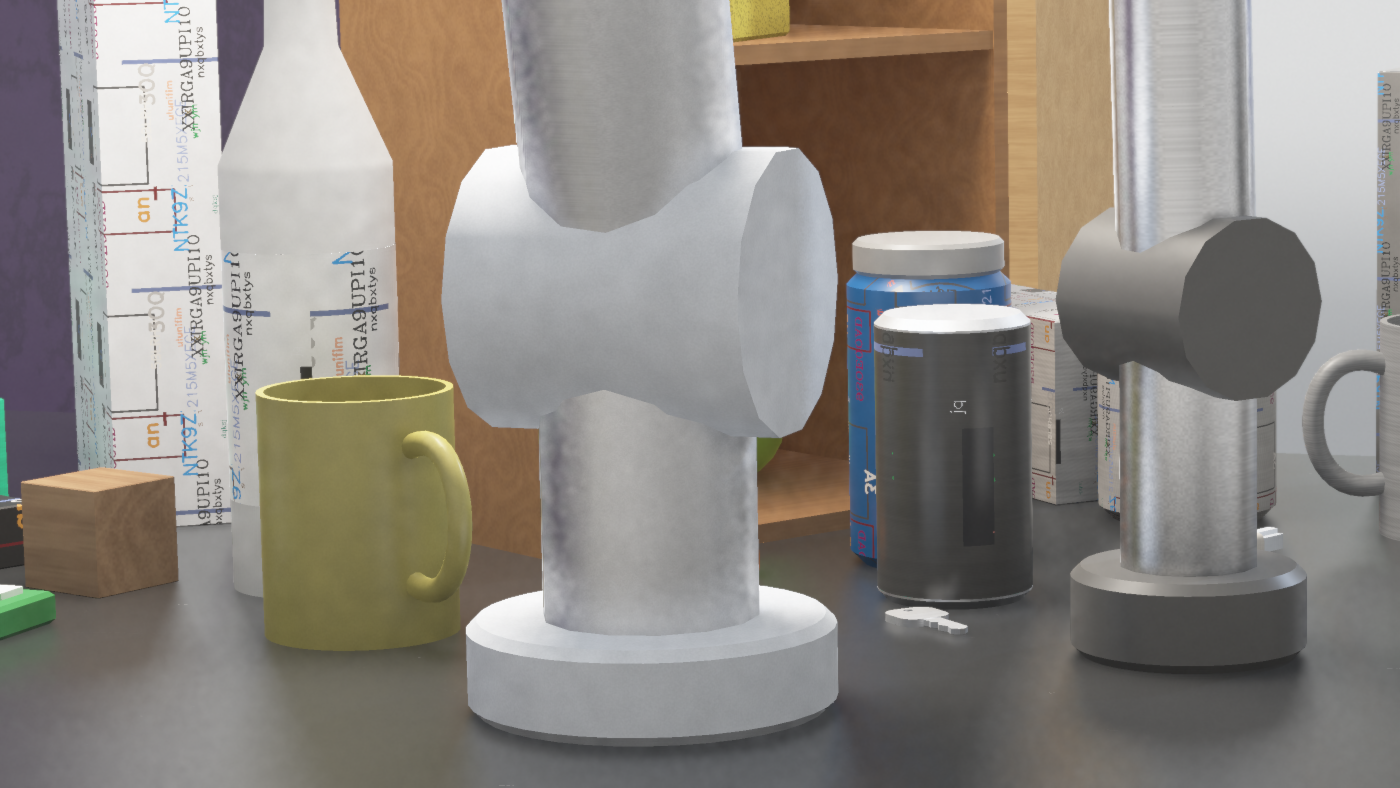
Relative to the camera, the mug at (361,512) sits at a depth of 5 feet.
The image puts the cube at (99,532) at a depth of 5 feet.
Measured in 3D, the distance from the spot at (366,631) to the spot at (1014,523) is 1 foot.
Looking at the spot at (366,631) and the spot at (431,354), the camera sits closer to the spot at (366,631).
The distance between the camera and the key at (924,619) comes out to 5 feet.
The can at (953,455) lies at roughly 5 feet from the camera.
